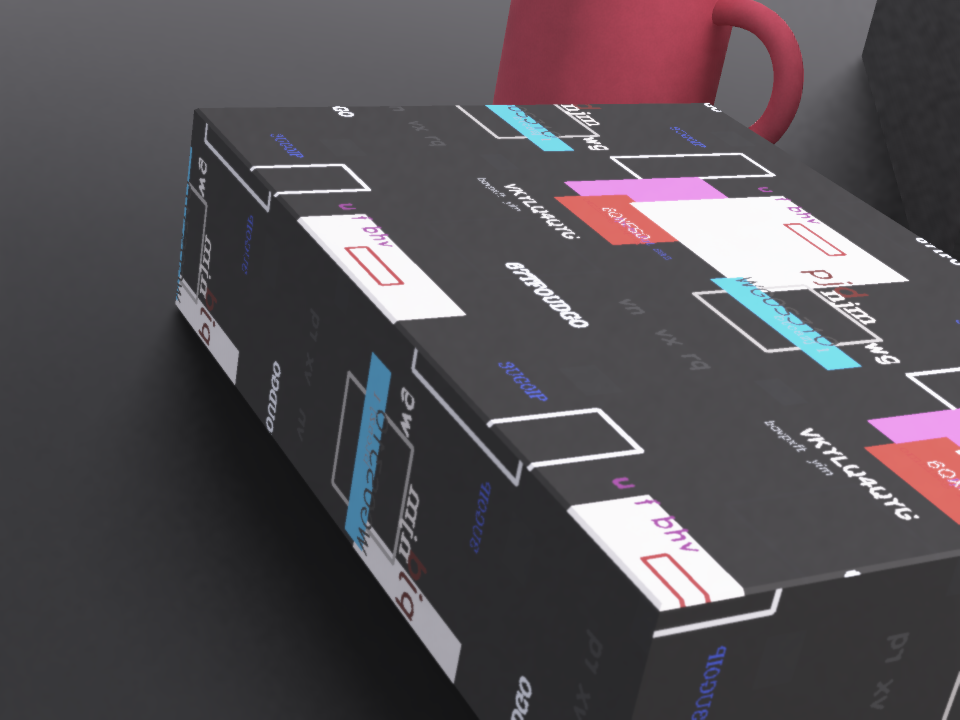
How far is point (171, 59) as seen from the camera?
0.637 meters

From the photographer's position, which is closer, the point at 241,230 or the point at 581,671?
the point at 581,671

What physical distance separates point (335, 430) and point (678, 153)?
0.144 m

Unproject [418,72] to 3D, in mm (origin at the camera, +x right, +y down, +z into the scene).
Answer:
(-24, -113, 673)

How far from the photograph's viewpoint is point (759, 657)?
28.5 cm

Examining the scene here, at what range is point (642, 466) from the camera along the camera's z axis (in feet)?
1.003

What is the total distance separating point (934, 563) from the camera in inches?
11.64

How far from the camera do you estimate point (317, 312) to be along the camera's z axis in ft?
1.228

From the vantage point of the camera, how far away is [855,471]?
12.50 inches

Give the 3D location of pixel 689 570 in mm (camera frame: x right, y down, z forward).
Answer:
(34, 34, 278)

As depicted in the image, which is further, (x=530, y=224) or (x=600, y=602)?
(x=530, y=224)

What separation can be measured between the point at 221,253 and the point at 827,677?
195mm

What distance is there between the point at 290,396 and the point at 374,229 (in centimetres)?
4.4

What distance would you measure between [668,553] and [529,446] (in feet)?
0.120

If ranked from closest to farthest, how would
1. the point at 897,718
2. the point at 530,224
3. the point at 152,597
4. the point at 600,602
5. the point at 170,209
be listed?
the point at 600,602, the point at 897,718, the point at 152,597, the point at 530,224, the point at 170,209

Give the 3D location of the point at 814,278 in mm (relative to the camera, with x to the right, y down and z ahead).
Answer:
(78, -19, 399)

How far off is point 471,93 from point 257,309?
0.276 m

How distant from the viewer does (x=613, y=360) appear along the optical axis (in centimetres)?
34.2

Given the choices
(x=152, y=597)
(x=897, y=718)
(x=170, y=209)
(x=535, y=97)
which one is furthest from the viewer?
(x=535, y=97)

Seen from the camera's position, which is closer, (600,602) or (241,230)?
(600,602)

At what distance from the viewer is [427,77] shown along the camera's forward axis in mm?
669

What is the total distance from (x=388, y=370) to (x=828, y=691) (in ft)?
0.353

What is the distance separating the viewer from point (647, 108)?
1.619 feet
